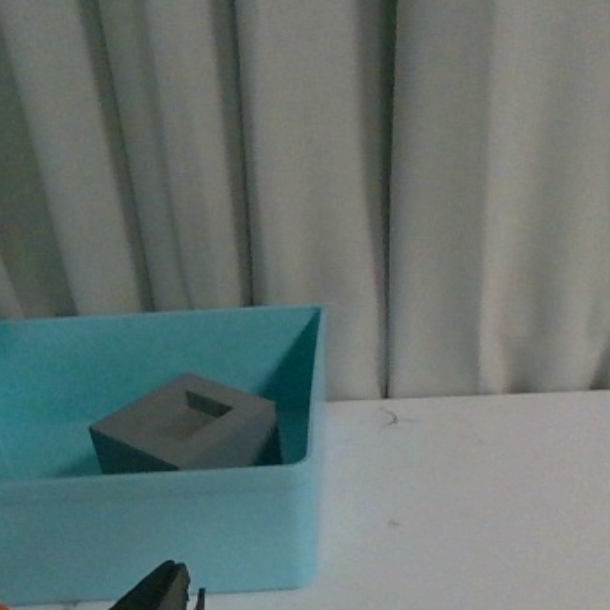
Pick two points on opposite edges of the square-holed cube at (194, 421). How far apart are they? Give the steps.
True size ≈ 12.1 cm
Endpoints: (91, 427), (276, 417)
Size in pixels = sqrt((276 - 91)^2 + (427 - 417)^2) = 185 px
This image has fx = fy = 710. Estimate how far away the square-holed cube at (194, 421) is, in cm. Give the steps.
Distance = focal length * true size / size in pixels = 710 * 12.1 / 185 = 46.4 cm
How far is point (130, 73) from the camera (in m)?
0.490
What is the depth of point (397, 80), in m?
0.493
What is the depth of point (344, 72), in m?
0.501
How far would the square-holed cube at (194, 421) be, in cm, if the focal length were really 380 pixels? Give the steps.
Distance = focal length * true size / size in pixels = 380 * 12.1 / 185 = 24.9 cm
